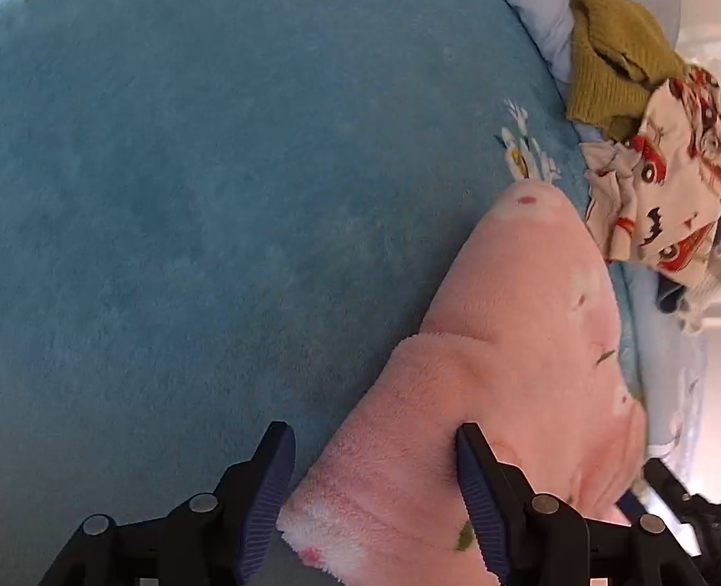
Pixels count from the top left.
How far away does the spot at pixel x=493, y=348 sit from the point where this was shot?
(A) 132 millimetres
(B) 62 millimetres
(A)
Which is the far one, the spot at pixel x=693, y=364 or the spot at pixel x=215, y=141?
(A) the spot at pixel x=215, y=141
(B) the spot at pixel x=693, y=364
(B)
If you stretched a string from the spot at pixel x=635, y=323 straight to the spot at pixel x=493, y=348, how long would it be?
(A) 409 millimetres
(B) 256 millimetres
(A)
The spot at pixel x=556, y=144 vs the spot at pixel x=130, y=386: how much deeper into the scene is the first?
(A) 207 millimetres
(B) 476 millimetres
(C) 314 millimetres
(A)
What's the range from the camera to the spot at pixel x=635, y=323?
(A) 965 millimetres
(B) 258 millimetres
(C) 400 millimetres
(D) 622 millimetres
(C)
